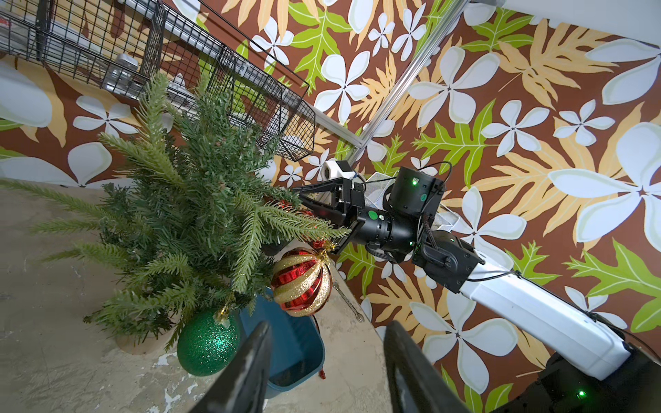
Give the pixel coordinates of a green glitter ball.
(207, 343)
